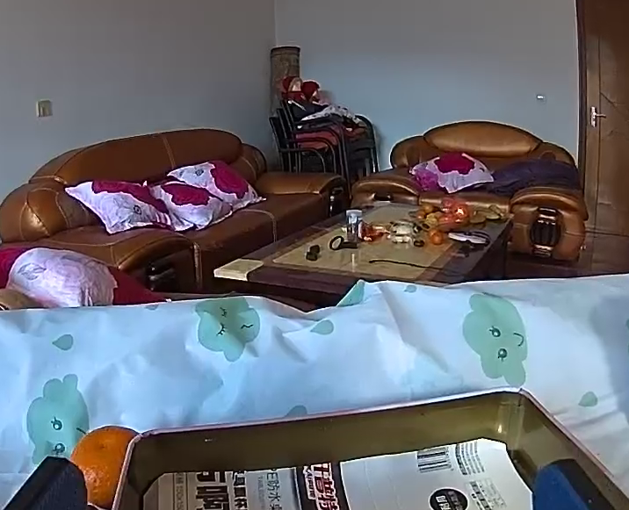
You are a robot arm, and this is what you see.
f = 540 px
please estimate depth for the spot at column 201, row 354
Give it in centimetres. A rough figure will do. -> 32
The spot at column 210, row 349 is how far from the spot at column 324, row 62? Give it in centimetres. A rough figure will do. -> 456
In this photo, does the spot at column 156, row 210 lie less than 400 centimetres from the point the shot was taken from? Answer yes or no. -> Yes
